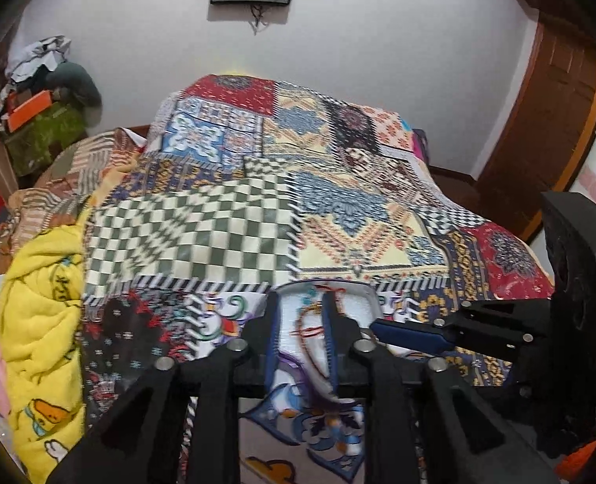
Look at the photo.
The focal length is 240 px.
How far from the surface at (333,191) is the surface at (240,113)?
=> 36.8 cm
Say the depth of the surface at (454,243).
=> 26.1 cm
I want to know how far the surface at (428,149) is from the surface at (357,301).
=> 187.7 cm
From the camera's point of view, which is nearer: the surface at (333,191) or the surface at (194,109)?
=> The surface at (333,191)
